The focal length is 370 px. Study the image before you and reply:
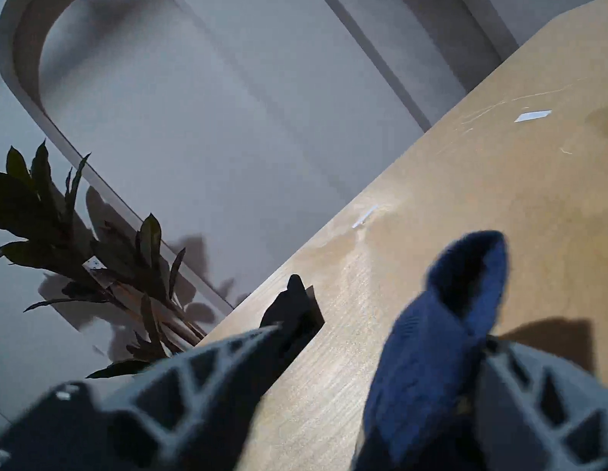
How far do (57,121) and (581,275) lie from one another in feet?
6.725

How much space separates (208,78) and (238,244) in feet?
2.623

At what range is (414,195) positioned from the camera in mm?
394

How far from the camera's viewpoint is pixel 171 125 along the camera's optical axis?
69.52 inches

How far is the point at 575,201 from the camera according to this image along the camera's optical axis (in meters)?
0.197

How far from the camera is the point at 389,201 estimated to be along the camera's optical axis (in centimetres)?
43.6

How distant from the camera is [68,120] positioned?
5.524 feet

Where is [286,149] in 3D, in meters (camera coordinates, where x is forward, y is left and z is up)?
(1.862, 0.099, 0.426)

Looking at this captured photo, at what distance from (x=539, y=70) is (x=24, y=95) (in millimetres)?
1944

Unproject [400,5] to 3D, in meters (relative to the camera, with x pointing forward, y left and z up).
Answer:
(1.868, -0.498, 1.255)

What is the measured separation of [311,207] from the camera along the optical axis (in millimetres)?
1930

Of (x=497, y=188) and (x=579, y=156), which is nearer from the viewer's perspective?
(x=579, y=156)

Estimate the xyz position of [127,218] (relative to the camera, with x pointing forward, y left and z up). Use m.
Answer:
(1.666, 0.767, 0.073)

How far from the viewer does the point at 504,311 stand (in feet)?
0.585

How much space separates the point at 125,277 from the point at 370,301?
1.435m

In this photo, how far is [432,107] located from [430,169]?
1770 mm

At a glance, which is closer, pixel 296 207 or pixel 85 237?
pixel 85 237

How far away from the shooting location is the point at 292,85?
1651 mm

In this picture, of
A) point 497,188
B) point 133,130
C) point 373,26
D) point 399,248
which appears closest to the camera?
point 497,188

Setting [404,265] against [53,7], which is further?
[53,7]

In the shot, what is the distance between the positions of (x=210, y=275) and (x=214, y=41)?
3.669ft

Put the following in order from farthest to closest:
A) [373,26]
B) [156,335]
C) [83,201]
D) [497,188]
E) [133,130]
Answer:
[373,26] > [133,130] > [83,201] > [156,335] > [497,188]

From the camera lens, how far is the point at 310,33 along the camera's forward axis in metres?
1.630
